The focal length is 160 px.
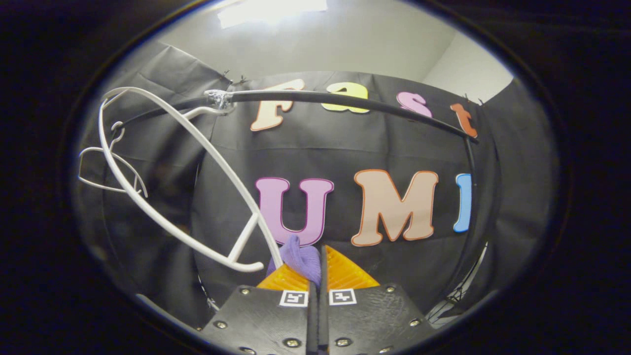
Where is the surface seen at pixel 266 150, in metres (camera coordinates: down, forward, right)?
(-0.137, 0.593, -0.198)

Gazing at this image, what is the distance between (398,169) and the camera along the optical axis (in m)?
0.512

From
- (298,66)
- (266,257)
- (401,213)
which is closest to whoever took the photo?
(401,213)

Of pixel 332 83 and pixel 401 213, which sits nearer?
pixel 401 213

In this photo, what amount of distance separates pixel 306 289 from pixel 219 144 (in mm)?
766

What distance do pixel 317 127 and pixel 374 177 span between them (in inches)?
12.16

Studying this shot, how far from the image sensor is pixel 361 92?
2.027 ft

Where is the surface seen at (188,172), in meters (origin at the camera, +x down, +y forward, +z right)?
(-0.044, 0.521, -0.556)

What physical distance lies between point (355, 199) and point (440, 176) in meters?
0.376

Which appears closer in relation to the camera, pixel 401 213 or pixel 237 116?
pixel 401 213

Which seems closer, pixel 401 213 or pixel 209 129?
pixel 401 213

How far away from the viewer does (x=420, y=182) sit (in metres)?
0.487

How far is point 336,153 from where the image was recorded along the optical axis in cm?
54.9

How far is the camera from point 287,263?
10.1cm

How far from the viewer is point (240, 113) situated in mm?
661

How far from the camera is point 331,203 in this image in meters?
0.517

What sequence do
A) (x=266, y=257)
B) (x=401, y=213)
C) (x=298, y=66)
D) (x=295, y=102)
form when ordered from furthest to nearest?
(x=298, y=66)
(x=295, y=102)
(x=266, y=257)
(x=401, y=213)

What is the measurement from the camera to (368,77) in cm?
65.3

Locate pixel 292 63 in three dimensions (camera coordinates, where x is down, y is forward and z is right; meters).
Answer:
(-0.801, 0.692, -0.144)

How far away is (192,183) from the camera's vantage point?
57.1 cm

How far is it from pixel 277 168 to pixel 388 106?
0.466 m

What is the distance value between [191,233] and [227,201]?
292mm

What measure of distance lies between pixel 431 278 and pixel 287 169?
2.708ft
